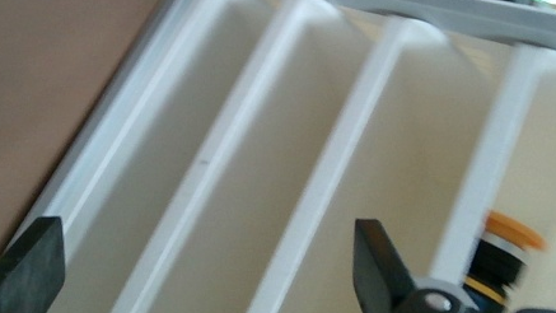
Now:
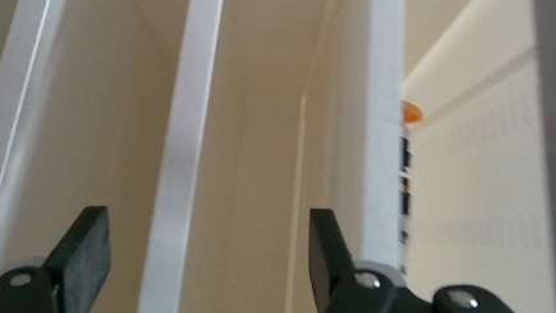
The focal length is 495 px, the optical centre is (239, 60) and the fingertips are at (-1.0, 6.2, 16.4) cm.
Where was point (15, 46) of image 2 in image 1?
[233, 104]
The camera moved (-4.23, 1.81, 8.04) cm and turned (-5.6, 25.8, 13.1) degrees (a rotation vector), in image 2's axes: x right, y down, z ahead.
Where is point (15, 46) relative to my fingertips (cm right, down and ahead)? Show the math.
In image 1: (233, 104)
Lens distortion: small
Corrected for the turn = (233, 104) rotated by (5.6, -25.8, -13.1) degrees = (1, 85)
Parallax in y = 85 - 46 = 39 px
Pixels from centre = 85 - 60 = 25 px
Depth = (focal length × move down - pixels from centre × move ahead) / parallax = (495 × 1.81 - 25 × 8.04) / 39 = (895.95 - 201) / 39 = 694.95 / 39 = 17.8 cm
Right of the camera = (x - centre x) × depth / focal length = (15 - 239) × 17.8 / 495 = -8.1 cm
Down from the camera = (y - centre y) × depth / focal length = (46 - 60) × 17.8 / 495 = -0.5 cm
From the fingertips = (right, down, depth) - fingertips = (-8.1, -0.5, 17.8) - (-1.0, 6.2, 16.4) = (-7.1, -6.7, 1.4) cm
Between the fingers? no
